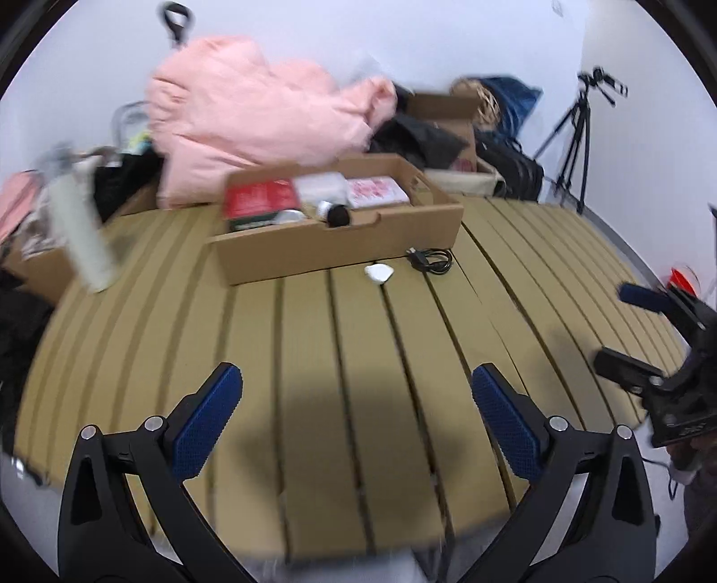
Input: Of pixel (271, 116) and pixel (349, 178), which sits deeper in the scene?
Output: Pixel (349, 178).
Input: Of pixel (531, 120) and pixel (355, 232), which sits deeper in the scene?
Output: Pixel (531, 120).
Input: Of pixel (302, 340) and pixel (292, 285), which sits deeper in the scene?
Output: Pixel (292, 285).
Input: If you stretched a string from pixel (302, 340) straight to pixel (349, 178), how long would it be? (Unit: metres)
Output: Around 0.325m.
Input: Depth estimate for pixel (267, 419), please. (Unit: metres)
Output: Around 0.200m.
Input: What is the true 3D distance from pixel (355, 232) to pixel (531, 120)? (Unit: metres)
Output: Around 1.214m.
